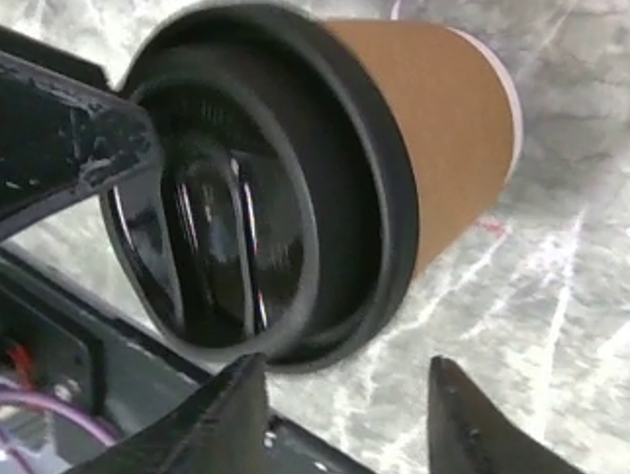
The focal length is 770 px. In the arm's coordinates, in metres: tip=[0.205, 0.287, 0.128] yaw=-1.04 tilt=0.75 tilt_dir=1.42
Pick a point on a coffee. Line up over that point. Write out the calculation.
Coffee: pixel (317, 169)
Where the gripper would land: (578, 215)
Gap right in the image ≈ -0.014 m
Gap up in the image ≈ 0.037 m
Image right, in the arm's axes = (cos(yaw), sin(yaw)) = (cos(-1.04), sin(-1.04)) = (0.506, -0.862)
Image up, in the arm's axes = (-sin(yaw), cos(yaw)) = (0.862, 0.506)
Move = gap right * image right + gap up * image up = -0.014 * (0.506, -0.862) + 0.037 * (0.862, 0.506) = (0.025, 0.031) m
Goal = tip + move = (0.205, 0.287) + (0.025, 0.031) = (0.230, 0.318) m
Length of the move = sqrt(0.025^2 + 0.031^2) = 0.040 m
Lined up already (within 0.02 m)? 0.040 >= 0.02, so no
